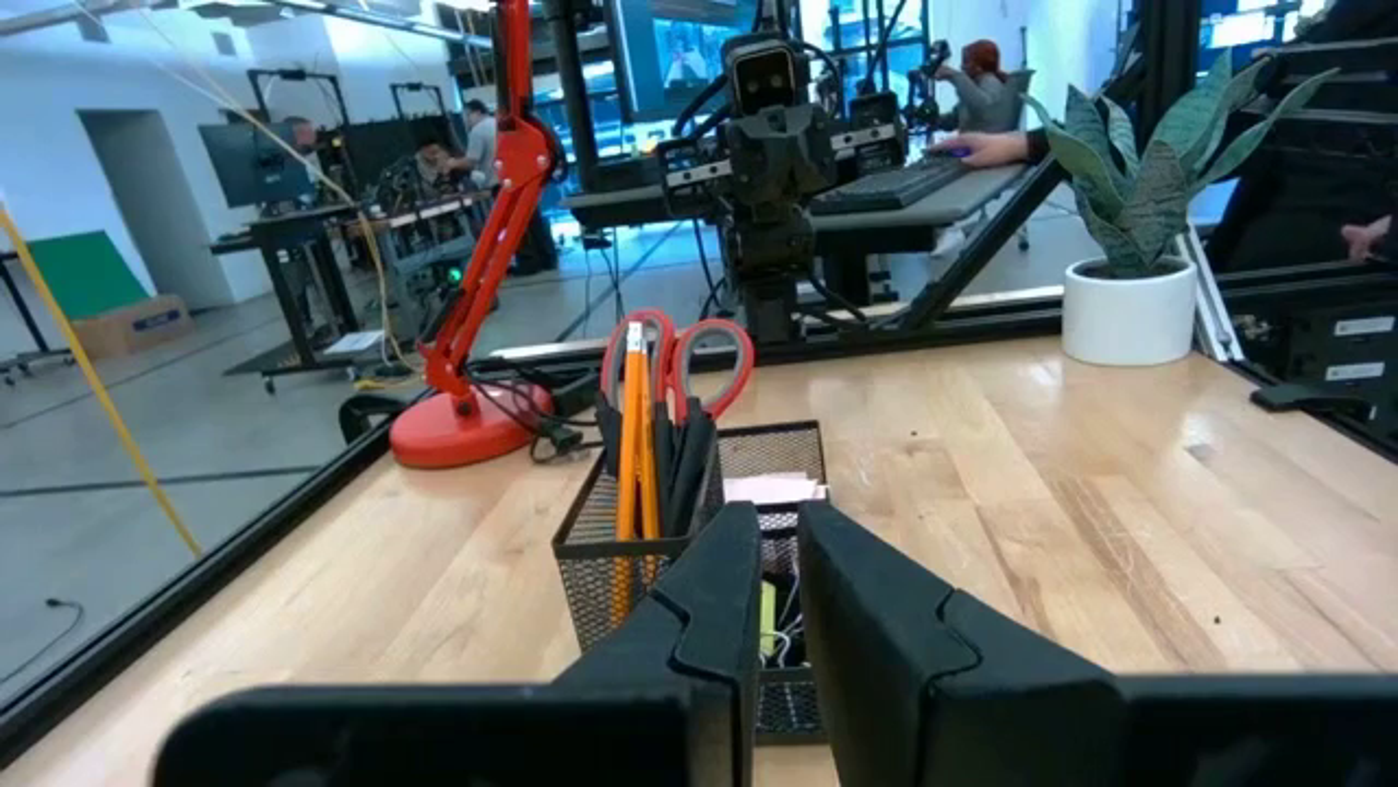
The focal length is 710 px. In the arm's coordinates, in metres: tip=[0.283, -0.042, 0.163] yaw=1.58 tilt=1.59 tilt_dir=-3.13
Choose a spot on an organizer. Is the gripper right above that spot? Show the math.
Organizer: pixel (778, 447)
Spot straight below the gripper: below the picture
Offset right in the picture ≈ 0.019 m
Offset up in the picture ≈ 0.295 m
Picture right, in the arm's axes = (cos(yaw), sin(yaw)) = (cos(1.58), sin(1.58)) = (-0.009, 1.000)
Picture up, in the arm's axes = (-sin(yaw), cos(yaw)) = (-1.000, -0.009)
Move = offset right × picture right + offset up × picture up = 0.019 × (-0.009, 1.000) + 0.295 × (-1.000, -0.009) = (-0.295, 0.016) m
Target = tip + move = (0.283, -0.042) + (-0.295, 0.016) = (-0.012, -0.026) m
Length of the move = √((-0.295)² + 0.016²) = 0.295 m
Lined up (within 0.02 m)? 0.295 ≥ 0.02, so no
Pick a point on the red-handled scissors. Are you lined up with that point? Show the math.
Red-handled scissors: pixel (671, 353)
Spot straight below the gripper: below the picture
Offset right in the picture ≈ -0.031 m
Offset up in the picture ≈ 0.229 m
Picture right, in the arm's axes = (cos(yaw), sin(yaw)) = (cos(1.58), sin(1.58)) = (-0.009, 1.000)
Picture up, in the arm's axes = (-sin(yaw), cos(yaw)) = (-1.000, -0.009)
Move = offset right × picture right + offset up × picture up = -0.031 × (-0.009, 1.000) + 0.229 × (-1.000, -0.009) = (-0.229, -0.033) m
Target = tip + move = (0.283, -0.042) + (-0.229, -0.033) = (0.054, -0.075) m
Length of the move = √((-0.229)² + (-0.033)²) = 0.231 m
Lined up (within 0.02 m)? 0.231 ≥ 0.02, so no
